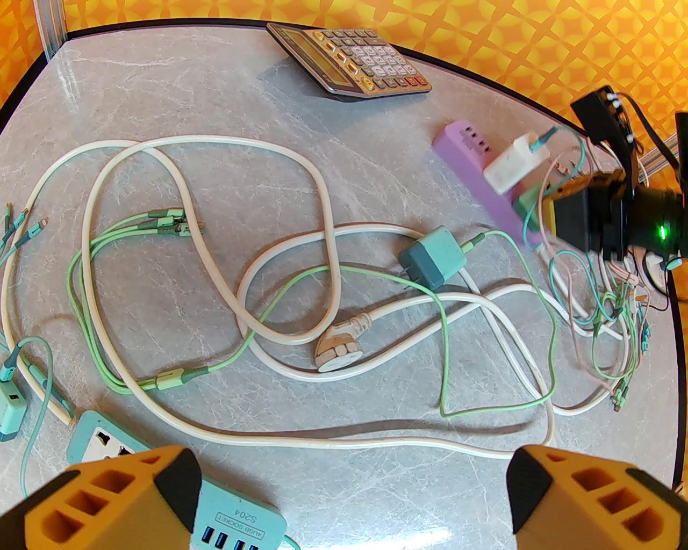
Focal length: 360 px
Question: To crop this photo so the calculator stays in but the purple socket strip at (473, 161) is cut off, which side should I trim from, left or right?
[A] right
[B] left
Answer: [A]

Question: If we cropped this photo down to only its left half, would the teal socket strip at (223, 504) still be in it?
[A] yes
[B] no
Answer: [A]

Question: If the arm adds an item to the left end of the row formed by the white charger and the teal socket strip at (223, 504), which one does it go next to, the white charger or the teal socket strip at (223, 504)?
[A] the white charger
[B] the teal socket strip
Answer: [B]

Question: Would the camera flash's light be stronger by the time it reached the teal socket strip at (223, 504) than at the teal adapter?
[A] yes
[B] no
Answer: [A]

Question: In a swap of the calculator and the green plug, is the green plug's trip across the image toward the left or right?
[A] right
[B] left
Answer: [B]

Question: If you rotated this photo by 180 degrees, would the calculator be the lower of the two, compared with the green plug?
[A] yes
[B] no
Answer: [A]

